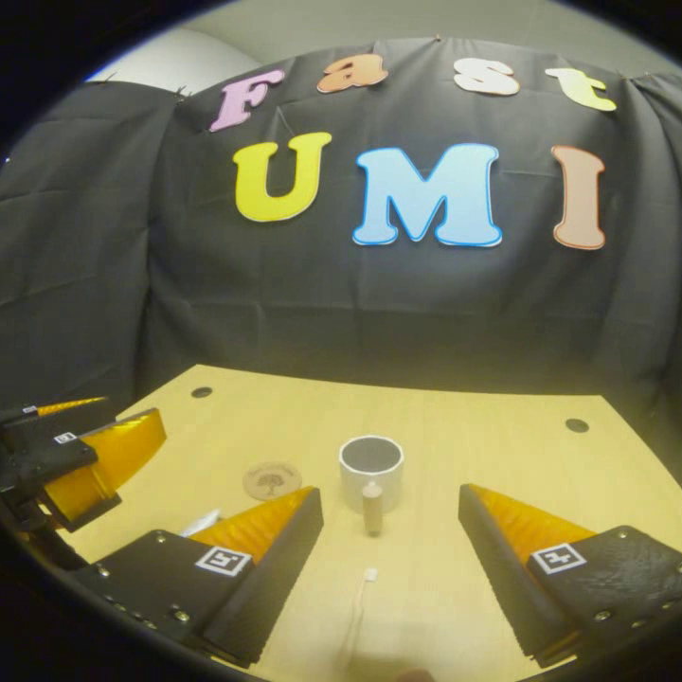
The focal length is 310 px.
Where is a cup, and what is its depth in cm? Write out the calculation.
Position in the image: (369, 453)
Edges: (341, 474), (401, 474)
Size in the image = 401 - 341 = 60 px
Actual size ~ 6.6 cm
Depth = focal length * actual size / size in the image = 310 * 6.6 / 60 = 34.1 cm
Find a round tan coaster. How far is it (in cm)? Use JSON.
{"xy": [273, 479], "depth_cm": 38.1}
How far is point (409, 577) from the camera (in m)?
0.25
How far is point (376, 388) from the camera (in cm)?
67.6
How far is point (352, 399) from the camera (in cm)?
62.5
